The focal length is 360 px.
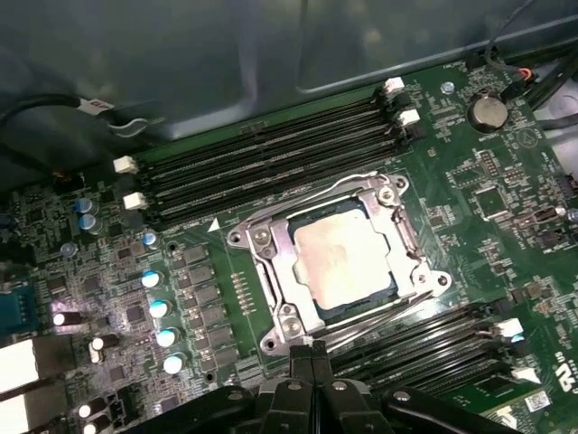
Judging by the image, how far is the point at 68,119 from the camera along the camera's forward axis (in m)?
0.154

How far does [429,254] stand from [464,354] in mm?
51

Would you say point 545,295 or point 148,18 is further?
point 545,295

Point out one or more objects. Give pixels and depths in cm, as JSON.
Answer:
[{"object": "nearby capacitors", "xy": [163, 313], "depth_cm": 16.8}, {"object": "motherboard", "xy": [469, 182], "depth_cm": 20.0}]

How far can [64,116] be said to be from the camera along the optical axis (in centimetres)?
15.2

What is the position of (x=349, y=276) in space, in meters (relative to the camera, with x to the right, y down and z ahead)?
(0.031, 0.027, 0.177)

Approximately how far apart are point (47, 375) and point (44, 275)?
0.053 meters

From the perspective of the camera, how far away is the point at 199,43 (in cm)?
14.3

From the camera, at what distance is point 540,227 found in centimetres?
19.6

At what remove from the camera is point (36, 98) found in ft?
0.449

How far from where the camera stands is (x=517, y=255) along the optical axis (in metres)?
0.191

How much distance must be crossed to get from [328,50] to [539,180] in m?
0.141

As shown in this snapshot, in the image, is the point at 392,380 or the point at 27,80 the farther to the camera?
the point at 392,380

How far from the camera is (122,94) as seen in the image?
0.511ft

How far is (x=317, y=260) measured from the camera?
0.178 meters

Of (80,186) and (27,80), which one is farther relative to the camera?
(80,186)

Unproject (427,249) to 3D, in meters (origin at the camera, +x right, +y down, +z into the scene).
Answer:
(0.075, 0.015, 0.190)

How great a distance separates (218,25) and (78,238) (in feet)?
0.410
